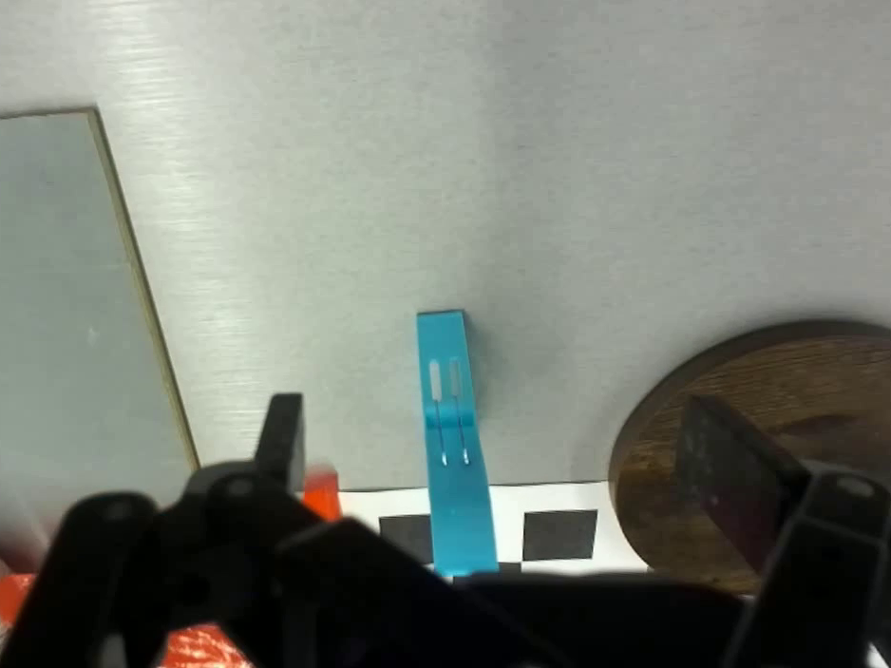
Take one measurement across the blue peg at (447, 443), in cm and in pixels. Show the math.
Real size: about 2.2 cm
Edge pixels: (425, 446), (480, 440)
Size in pixels = sqrt((480 - 425)^2 + (446 - 440)^2) = 55 px
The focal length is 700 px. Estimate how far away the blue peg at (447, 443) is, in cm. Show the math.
Depth = focal length * real size / size in pixels = 700 * 2.2 / 55 = 28.0 cm
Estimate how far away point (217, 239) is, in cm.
31.2
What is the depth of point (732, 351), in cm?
31.3
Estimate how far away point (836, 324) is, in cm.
30.9
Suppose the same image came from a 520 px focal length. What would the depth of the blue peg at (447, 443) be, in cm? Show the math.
Depth = focal length * real size / size in pixels = 520 * 2.2 / 55 = 20.8 cm
